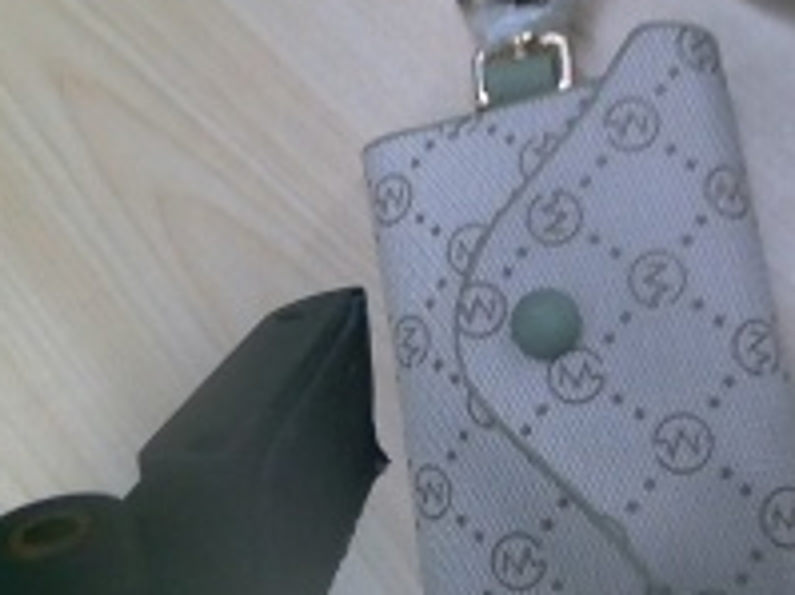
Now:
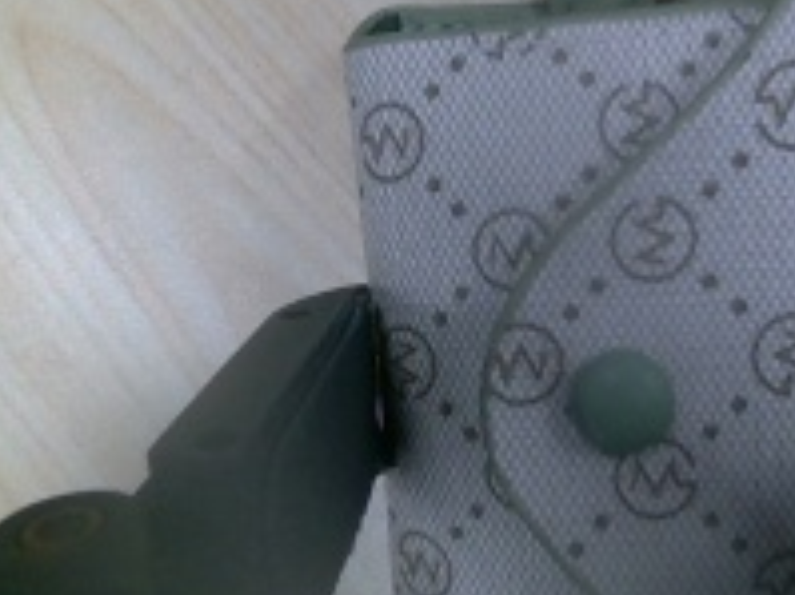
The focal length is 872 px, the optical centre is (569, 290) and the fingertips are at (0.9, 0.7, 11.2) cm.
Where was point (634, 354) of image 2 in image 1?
[551, 290]
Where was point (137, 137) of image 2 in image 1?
[231, 250]
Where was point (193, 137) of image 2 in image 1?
[269, 244]
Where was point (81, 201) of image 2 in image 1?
[194, 301]
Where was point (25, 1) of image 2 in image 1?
[163, 177]
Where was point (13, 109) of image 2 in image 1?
[152, 247]
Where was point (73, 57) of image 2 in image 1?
[192, 206]
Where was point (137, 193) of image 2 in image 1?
[232, 289]
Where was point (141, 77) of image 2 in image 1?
[236, 211]
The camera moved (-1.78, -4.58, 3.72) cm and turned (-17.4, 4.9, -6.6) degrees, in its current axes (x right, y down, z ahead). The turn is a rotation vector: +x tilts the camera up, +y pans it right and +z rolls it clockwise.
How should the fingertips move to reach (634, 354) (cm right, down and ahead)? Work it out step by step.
Match in image 1: (551, 290)
Lens distortion: small
Corrected for the turn = (551, 290) rotated by (17.4, -4.9, 6.6) degrees = (489, 10)
Shift in y = 10 - 354 = -344 px
Pixels from centre = 10 - 290 = -280 px
Depth = (focal length * move down - pixels from centre * move ahead) / shift = (872 * (-4.58) - (-280) * 3.72) / (-344) = (-3993.76 - (-1041.6)) / (-344) = -2952.16 / (-344) = 8.6 cm
Right of the camera = (x - centre x) * depth / focal length = (634 - 569) * 8.6 / 872 = 0.6 cm
Down from the camera = (y - centre y) * depth / focal length = (354 - 290) * 8.6 / 872 = 0.6 cm
From the fingertips = (right, down, depth) - fingertips = (0.6, 0.6, 8.6) - (0.9, 0.7, 11.2) = (-0.3, -0.1, -2.6) cm
Would closing now pinch that exact spot? maybe
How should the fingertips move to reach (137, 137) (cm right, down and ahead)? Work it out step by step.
Match in image 1: (231, 250)
Lens distortion: small
Corrected for the turn = (231, 250) rotated by (17.4, -4.9, 6.6) degrees = (137, -84)
Shift in y = -84 - 137 = -221 px
Pixels from centre = -84 - 290 = -374 px
Depth = (focal length * move down - pixels from centre * move ahead) / shift = (872 * (-4.58) - (-374) * 3.72) / (-221) = (-3993.76 - (-1391.28)) / (-221) = -2602.48 / (-221) = 11.8 cm
Right of the camera = (x - centre x) * depth / focal length = (137 - 569) * 11.8 / 872 = -5.8 cm
Down from the camera = (y - centre y) * depth / focal length = (137 - 290) * 11.8 / 872 = -2.1 cm
From the fingertips = (right, down, depth) - fingertips = (-5.8, -2.1, 11.8) - (0.9, 0.7, 11.2) = (-6.7, -2.8, 0.6) cm
Would closing now pinch that exact spot? no
